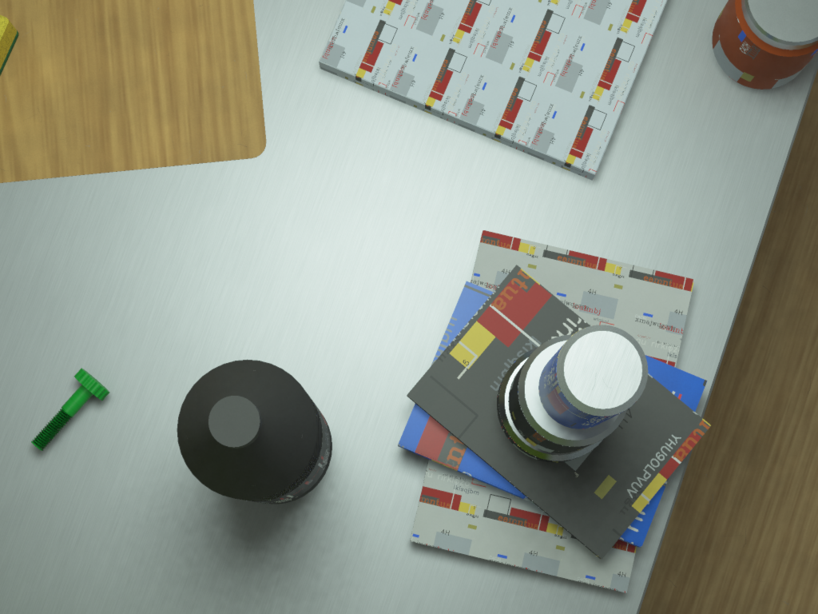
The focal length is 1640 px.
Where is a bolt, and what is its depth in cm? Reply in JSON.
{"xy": [71, 407], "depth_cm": 124.9}
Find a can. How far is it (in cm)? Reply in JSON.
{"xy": [593, 377], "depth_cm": 94.4}
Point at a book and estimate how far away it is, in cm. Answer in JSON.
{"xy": [582, 483], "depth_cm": 121.4}
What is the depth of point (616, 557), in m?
1.237
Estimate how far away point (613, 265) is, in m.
1.266
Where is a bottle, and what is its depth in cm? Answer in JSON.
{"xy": [253, 433], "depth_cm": 95.6}
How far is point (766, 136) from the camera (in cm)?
129.9
